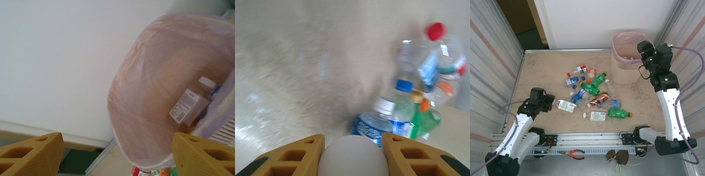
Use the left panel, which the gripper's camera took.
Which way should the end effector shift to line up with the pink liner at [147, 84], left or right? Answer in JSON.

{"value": "right"}

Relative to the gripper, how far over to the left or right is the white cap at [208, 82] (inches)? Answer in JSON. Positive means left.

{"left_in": -9.3}

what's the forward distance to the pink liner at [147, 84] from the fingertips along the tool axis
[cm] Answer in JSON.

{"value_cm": 29.4}

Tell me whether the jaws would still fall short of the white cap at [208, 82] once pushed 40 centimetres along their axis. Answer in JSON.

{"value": false}

